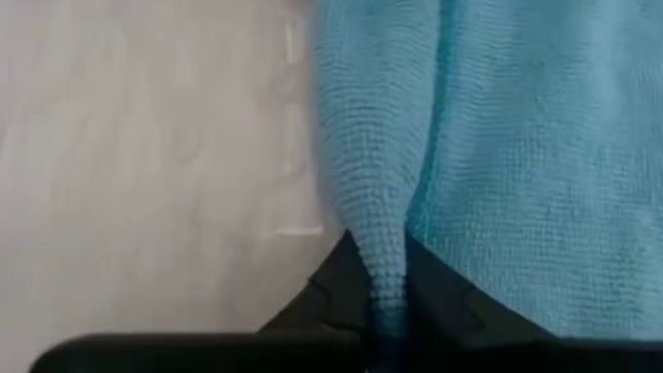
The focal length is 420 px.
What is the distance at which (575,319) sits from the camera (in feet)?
0.359

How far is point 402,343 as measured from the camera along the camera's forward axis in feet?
0.268

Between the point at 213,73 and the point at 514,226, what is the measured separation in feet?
0.308

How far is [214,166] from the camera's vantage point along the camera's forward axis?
0.113 m

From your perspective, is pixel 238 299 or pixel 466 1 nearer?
pixel 238 299

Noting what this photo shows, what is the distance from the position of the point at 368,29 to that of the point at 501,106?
45 mm

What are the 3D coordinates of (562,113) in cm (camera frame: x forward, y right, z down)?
(12.2, 6.9, -2.2)

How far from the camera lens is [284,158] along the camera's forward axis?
11.6 cm

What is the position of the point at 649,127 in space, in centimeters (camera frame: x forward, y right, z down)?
(12.5, 9.8, -1.8)

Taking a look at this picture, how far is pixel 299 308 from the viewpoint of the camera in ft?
0.215

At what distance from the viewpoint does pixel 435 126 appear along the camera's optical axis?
0.382 feet

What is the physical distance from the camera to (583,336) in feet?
0.358

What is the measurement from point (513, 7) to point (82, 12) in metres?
0.131

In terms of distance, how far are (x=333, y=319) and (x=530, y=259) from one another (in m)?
0.072

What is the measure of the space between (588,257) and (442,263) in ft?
0.186

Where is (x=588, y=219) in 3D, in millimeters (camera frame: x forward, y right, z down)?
(116, 72, 9)

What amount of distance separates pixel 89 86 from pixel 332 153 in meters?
0.070

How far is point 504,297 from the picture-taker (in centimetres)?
10.8

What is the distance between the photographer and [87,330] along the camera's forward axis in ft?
0.336
